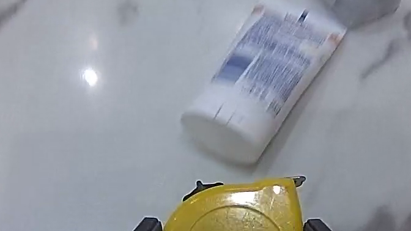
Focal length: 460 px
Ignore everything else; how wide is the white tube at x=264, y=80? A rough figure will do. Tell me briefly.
About 0.04 meters.
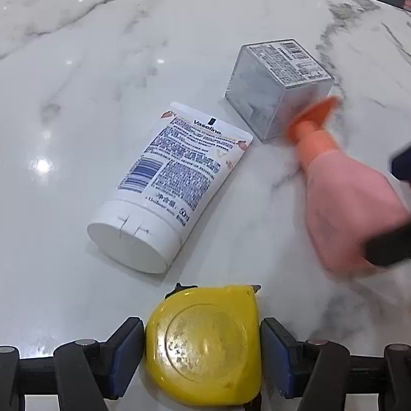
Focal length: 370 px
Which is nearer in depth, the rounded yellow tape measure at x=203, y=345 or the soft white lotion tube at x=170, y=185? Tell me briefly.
The nearer one is the rounded yellow tape measure.
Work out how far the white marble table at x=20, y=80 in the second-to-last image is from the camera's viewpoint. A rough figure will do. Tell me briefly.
The white marble table at x=20, y=80 in the second-to-last image sits about 0.25 meters away.
